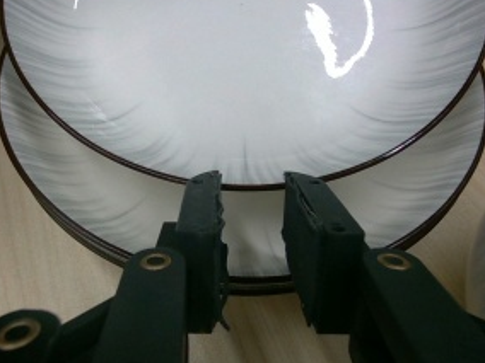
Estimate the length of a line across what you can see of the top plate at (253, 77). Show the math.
Actual size ≈ 14.2 cm
Opposite edges: (24, 81), (470, 81)
Size in pixels = 470 - 24 = 446 px
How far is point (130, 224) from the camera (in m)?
0.12
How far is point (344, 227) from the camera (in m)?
0.07
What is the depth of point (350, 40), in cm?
16.4
